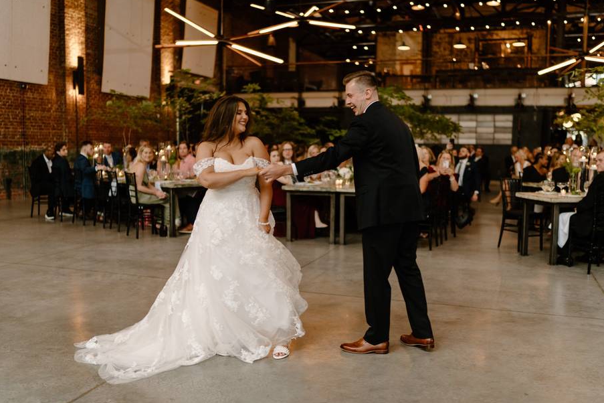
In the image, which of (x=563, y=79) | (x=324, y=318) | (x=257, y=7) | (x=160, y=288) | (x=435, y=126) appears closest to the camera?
(x=324, y=318)

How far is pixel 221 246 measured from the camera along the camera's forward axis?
145 inches

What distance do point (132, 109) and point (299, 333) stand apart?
13.6m

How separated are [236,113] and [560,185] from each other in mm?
5154

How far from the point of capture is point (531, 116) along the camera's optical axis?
21118 mm

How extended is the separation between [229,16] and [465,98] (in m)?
9.90

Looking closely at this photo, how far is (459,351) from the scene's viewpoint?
382 cm

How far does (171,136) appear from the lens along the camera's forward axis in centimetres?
2094

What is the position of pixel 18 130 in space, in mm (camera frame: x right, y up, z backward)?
(-6778, 1686, -14275)

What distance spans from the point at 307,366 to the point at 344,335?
660mm

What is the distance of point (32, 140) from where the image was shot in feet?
48.2

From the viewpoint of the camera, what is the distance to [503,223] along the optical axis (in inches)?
316

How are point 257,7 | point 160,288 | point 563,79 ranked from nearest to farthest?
1. point 160,288
2. point 257,7
3. point 563,79

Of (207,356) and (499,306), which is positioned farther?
(499,306)

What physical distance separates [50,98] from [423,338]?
1385 cm

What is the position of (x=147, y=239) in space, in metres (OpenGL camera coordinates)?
(-2.15, -0.53, -8.31)

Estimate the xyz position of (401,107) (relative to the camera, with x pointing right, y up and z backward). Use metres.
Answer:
(2.31, 2.18, -13.92)

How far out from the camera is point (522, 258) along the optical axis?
7235mm

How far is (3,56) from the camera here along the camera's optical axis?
44.1 ft

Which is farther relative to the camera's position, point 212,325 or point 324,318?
point 324,318

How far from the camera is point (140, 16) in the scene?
59.4ft

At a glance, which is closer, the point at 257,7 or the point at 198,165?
the point at 198,165

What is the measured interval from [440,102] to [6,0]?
1415 cm
